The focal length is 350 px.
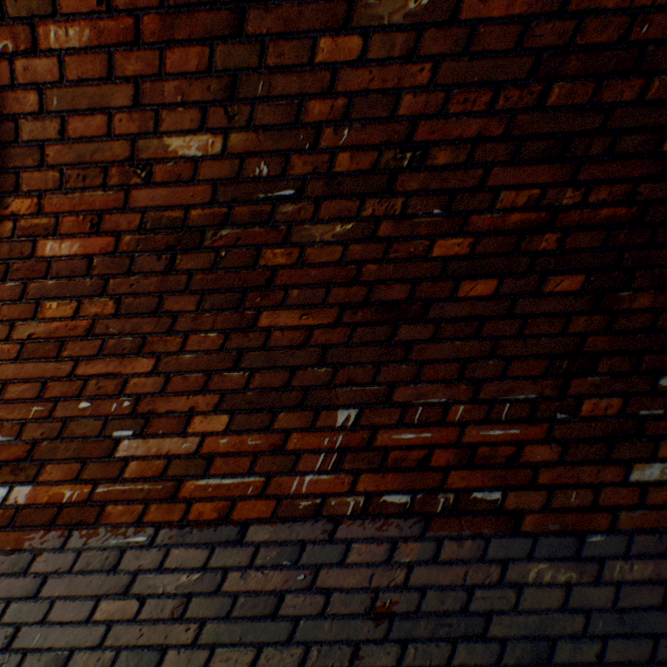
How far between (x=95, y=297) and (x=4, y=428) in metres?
0.66

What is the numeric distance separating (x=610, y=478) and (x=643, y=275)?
81 cm

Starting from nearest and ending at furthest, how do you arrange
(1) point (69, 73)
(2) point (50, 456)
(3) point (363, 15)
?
1. (3) point (363, 15)
2. (1) point (69, 73)
3. (2) point (50, 456)

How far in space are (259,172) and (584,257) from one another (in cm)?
133

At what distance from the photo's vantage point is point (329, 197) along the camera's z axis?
137 cm

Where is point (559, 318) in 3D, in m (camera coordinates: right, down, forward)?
(0.92, -0.06, 1.42)

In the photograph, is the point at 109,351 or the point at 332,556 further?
the point at 109,351

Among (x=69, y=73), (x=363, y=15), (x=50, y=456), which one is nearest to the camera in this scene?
(x=363, y=15)

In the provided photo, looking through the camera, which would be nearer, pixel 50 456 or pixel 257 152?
pixel 257 152

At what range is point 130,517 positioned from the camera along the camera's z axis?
4.58 ft

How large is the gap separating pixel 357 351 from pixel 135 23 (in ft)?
4.47

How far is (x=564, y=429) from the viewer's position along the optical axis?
1.39m

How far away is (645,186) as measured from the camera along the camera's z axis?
1.34 m

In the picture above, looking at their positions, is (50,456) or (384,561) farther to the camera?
(50,456)

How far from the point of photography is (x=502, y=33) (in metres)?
1.15

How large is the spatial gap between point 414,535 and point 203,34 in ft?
6.31

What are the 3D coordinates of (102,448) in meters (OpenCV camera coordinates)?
(-0.95, 0.47, 1.44)

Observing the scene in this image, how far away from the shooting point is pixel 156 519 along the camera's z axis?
139 centimetres

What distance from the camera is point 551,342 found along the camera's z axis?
4.66 ft

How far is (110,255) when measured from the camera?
1.44 metres

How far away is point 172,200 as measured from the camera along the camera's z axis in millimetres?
1378

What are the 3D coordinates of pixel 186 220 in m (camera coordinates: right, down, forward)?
(-0.59, -0.46, 1.40)

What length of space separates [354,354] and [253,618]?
1.05m
